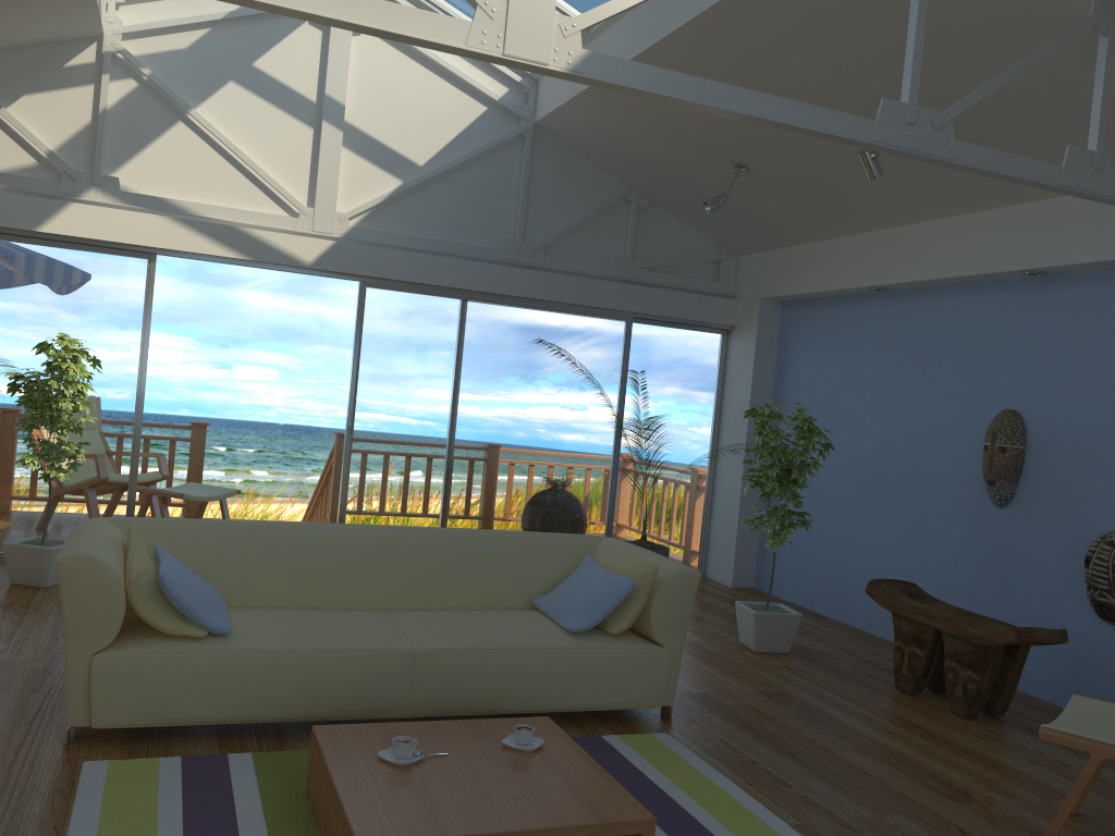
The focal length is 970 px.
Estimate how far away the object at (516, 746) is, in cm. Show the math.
Edge pixels: (501, 739), (542, 745)
Physical span ≈ 12.7 cm
Apparent span = √((542 − 501)² + (745 − 739)²) = 41 px
Depth = focal length × physical span / apparent span = 970 × 12.7 / 41 = 300.5 cm
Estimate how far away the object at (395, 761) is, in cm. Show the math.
Edge pixels: (377, 753), (426, 756)
Physical span ≈ 14.5 cm
Apparent span = √((426 − 377)² + (756 − 753)²) = 49 px
Depth = focal length × physical span / apparent span = 970 × 14.5 / 49 = 287.0 cm
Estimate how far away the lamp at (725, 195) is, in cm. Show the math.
Edge pixels: (744, 165), (707, 212)
Physical span ≈ 38.2 cm
Apparent span = √((744 − 707)² + (212 − 165)²) = 60 px
Depth = focal length × physical span / apparent span = 970 × 38.2 / 60 = 617.6 cm
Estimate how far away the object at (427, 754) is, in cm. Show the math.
Edge pixels: (412, 754), (448, 754)
Physical span ≈ 10.6 cm
Apparent span = 448 − 412 = 36 px
Depth = focal length × physical span / apparent span = 970 × 10.6 / 36 = 285.6 cm
